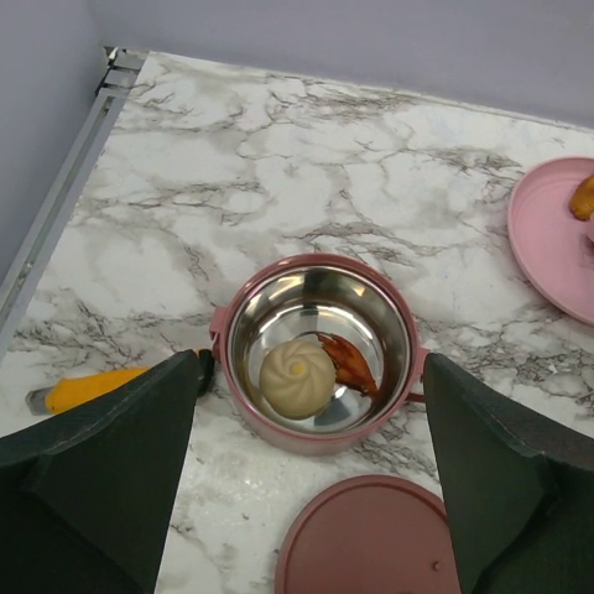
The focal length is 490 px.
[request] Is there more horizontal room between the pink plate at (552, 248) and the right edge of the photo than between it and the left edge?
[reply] No
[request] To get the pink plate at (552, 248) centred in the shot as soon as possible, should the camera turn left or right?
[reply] Right
